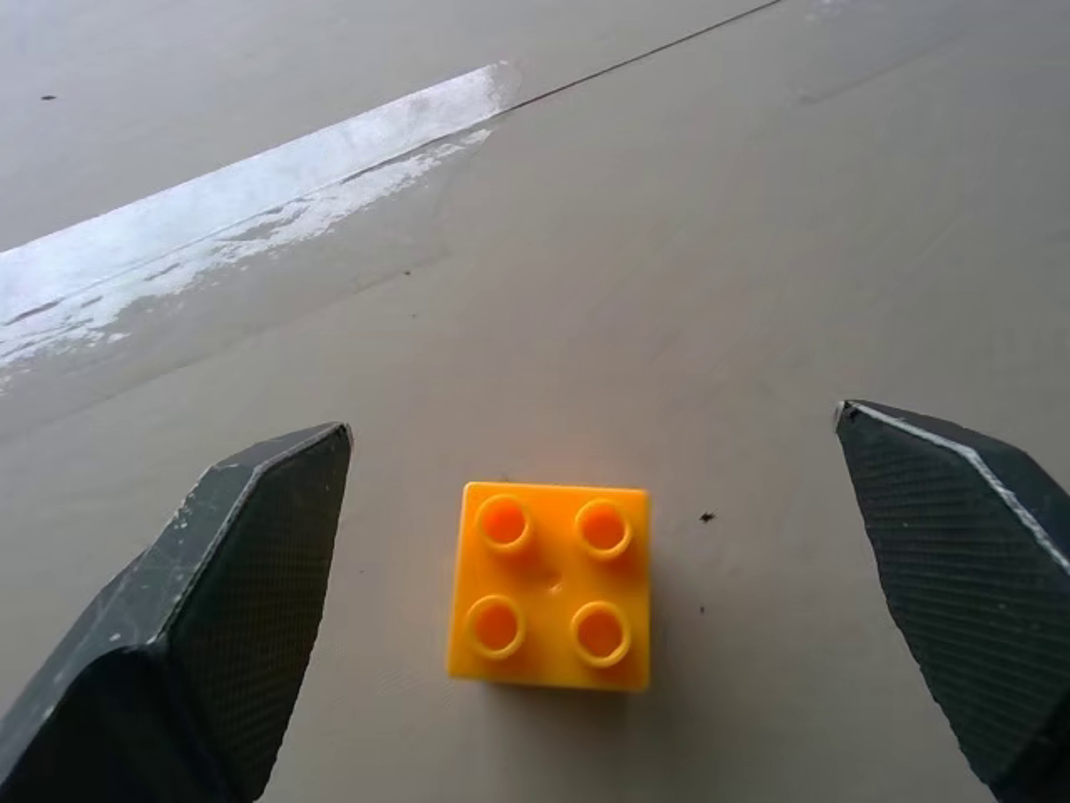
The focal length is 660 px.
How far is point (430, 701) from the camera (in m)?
0.12
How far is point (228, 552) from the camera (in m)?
0.06
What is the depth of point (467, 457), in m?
0.15
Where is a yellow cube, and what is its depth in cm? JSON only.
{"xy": [552, 584], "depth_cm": 10.7}
